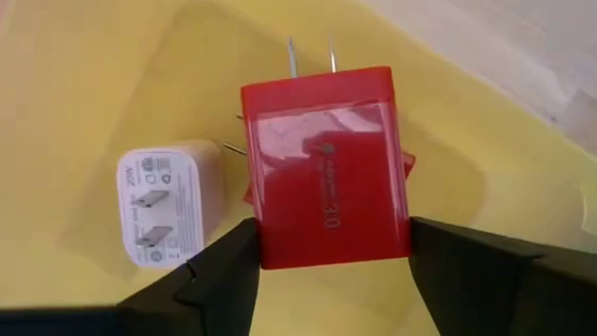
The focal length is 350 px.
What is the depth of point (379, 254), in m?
0.097
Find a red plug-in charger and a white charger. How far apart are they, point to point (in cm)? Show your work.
Red plug-in charger: at (328, 167), depth ≈ 9.8 cm
White charger: at (168, 208), depth ≈ 11.6 cm
Difference in the image plane ≈ 5.4 cm
Depth difference = 11.6 - 9.8 = 1.8 cm
Straight-line distance = √(difference in the image plane² + depth difference²) = √(5.4² + 1.8²) = 5.7 cm
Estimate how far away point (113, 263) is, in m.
0.165
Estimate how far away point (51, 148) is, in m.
0.156
